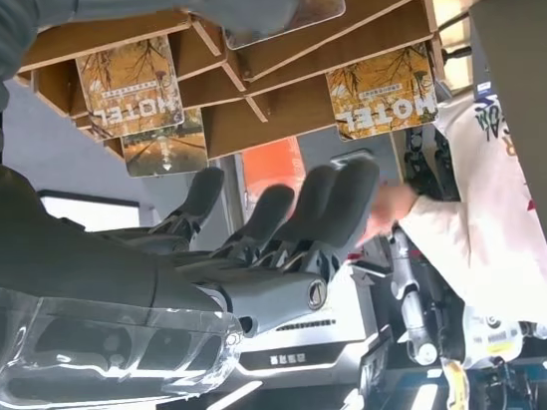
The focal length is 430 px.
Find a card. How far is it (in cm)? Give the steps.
Pixel: (381, 88)
Opposite edges: (333, 104), (433, 81)
Size in pixels = √((433 − 333)² + (104 − 81)²) = 103 px
Physical size ≈ 5.3 cm
Depth = focal length × physical size ÷ size in pixels = 430 × 5.3 ÷ 103 = 22.1 cm
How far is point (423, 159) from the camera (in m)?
2.230
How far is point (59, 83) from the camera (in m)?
0.239
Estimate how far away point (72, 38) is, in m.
0.203
